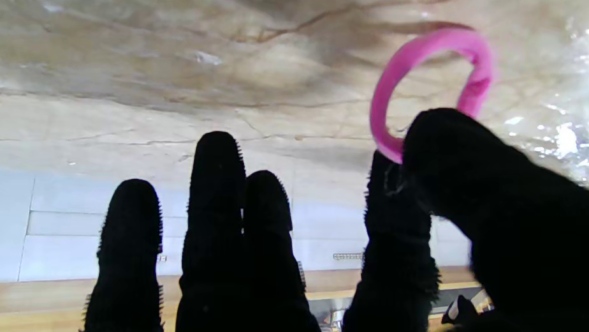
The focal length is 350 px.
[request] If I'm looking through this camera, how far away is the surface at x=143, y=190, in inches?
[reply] 4.6
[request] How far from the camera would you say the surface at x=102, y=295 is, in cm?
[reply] 9.9
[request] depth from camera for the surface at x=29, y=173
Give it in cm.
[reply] 38.0
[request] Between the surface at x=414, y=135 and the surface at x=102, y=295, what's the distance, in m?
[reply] 0.097
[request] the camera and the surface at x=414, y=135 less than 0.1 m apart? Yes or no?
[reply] Yes.
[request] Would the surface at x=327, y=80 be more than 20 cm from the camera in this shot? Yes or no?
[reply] No.
